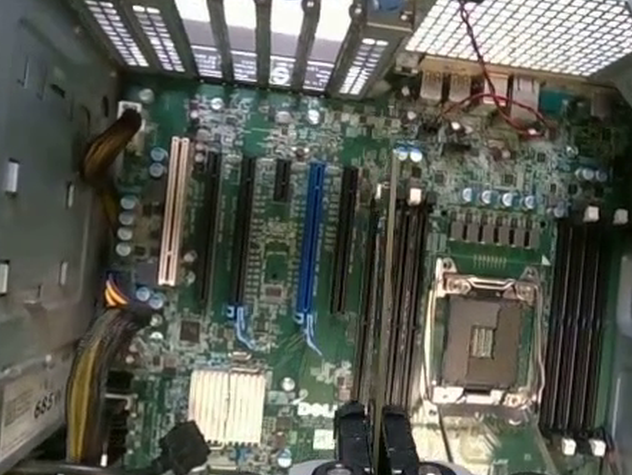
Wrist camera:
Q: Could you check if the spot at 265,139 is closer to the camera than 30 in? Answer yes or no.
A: Yes
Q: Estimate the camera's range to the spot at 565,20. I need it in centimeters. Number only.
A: 25.9
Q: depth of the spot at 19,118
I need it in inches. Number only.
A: 8.5
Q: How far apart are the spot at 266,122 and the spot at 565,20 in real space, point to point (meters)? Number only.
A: 0.172
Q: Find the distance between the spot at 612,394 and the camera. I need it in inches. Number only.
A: 14.1
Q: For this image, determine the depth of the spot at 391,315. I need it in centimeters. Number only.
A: 34.8
